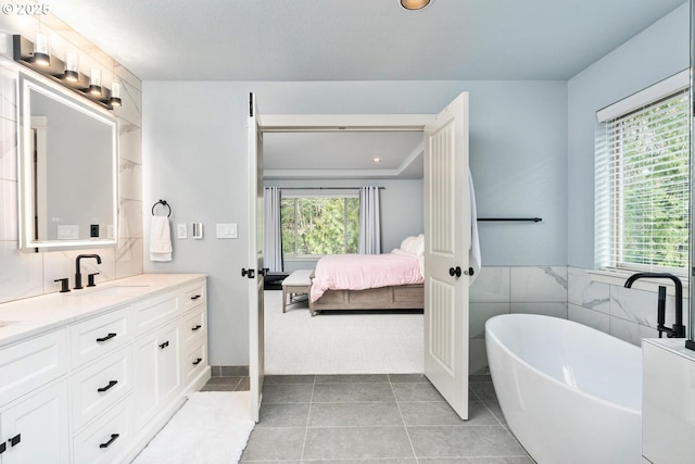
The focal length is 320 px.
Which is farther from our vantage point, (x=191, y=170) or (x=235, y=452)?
(x=191, y=170)

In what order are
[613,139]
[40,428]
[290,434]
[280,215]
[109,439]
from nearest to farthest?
[40,428], [109,439], [290,434], [613,139], [280,215]

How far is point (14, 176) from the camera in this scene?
156cm

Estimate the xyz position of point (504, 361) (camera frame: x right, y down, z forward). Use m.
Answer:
(0.85, 0.70, 1.72)

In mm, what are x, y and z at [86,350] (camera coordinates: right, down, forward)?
(-1135, 515, 1381)

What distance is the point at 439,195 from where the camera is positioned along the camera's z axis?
2.37 metres

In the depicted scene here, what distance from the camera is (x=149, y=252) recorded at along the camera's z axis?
8.41ft

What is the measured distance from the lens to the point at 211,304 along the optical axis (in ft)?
8.59

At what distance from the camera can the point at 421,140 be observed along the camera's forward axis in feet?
15.6

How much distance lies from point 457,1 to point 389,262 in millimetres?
3390

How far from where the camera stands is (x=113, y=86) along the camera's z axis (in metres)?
2.16

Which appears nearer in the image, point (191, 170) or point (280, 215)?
point (191, 170)

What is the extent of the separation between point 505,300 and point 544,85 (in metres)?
1.78

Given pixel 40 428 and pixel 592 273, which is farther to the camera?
pixel 592 273

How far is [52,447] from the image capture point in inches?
47.5

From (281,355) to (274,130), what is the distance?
6.82ft

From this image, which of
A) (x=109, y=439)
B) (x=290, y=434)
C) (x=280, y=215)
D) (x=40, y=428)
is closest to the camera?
(x=40, y=428)

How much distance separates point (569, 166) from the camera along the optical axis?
2576 millimetres

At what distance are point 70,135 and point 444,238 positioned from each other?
8.04ft

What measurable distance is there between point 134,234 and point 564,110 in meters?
3.58

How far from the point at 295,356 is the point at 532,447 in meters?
2.02

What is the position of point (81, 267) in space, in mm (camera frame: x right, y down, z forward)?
(-1642, 222, 1964)

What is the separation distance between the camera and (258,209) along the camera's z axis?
209 centimetres
